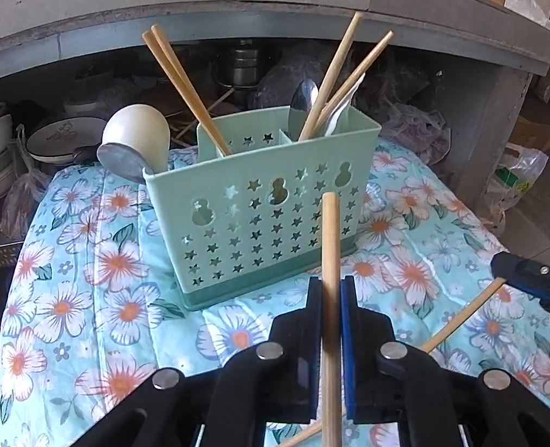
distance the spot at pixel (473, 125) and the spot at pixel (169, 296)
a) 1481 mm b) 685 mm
b
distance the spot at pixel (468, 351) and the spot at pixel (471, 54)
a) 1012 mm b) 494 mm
b
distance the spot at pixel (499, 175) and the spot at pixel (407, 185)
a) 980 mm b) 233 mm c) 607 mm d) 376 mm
c
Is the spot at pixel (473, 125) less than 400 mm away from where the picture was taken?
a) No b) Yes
a
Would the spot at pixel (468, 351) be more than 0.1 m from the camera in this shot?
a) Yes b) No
a
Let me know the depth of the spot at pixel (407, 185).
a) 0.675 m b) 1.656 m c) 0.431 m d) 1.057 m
c
